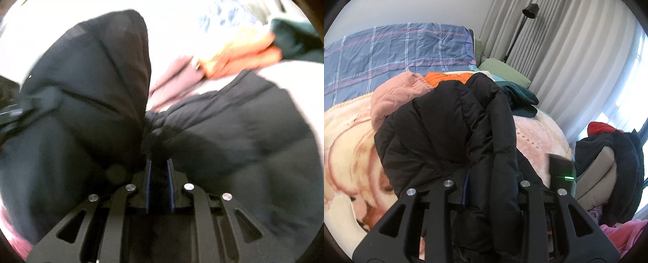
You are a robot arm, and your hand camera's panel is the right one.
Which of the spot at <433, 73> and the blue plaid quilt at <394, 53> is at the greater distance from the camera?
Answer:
It's the blue plaid quilt at <394, 53>.
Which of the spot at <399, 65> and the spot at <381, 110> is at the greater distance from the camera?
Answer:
It's the spot at <399, 65>.
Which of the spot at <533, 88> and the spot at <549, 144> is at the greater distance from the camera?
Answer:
It's the spot at <533, 88>.
